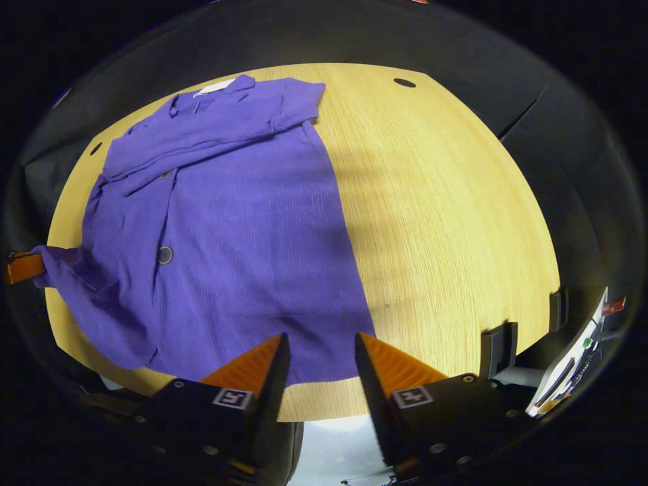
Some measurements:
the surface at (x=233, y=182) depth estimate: 21.4 cm
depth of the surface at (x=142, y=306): 16.4 cm
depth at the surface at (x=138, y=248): 18.1 cm
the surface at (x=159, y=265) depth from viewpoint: 18.1 cm
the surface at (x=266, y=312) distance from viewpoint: 17.4 cm
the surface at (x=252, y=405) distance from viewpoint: 5.8 cm
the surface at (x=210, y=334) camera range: 16.3 cm
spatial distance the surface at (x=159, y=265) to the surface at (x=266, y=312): 13.3 cm
